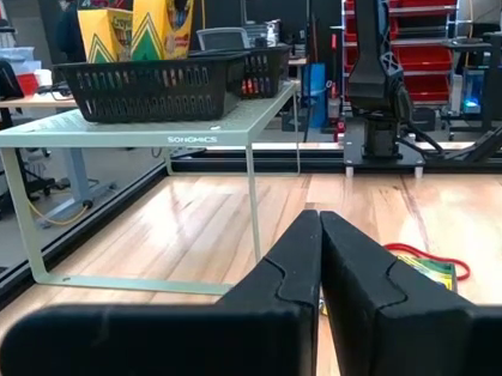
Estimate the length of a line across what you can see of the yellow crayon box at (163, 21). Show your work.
True size ≈ 5.2 cm
Edge pixels: (134, 20), (191, 22)
Size in the image = sqrt((191 - 134)^2 + (22 - 20)^2) = 57 px
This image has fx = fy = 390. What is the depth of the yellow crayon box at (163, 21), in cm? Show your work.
Distance from the camera = focal length * true size / size in the image = 390 * 5.2 / 57 = 35.6 cm
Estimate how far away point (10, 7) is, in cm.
404.9
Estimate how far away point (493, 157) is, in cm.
62.5
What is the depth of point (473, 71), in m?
3.590
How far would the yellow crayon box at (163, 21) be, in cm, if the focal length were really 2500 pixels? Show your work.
Distance from the camera = focal length * true size / size in the image = 2500 * 5.2 / 57 = 228.1 cm
